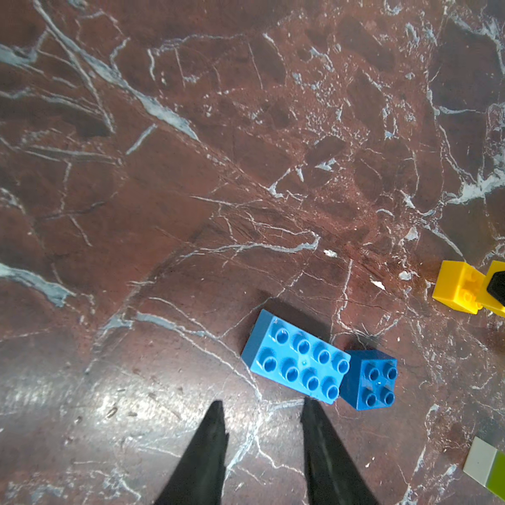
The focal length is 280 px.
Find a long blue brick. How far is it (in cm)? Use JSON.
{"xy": [285, 354], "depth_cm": 16.6}
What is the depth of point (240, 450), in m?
0.179
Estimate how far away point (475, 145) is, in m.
0.252
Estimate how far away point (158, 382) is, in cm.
15.9
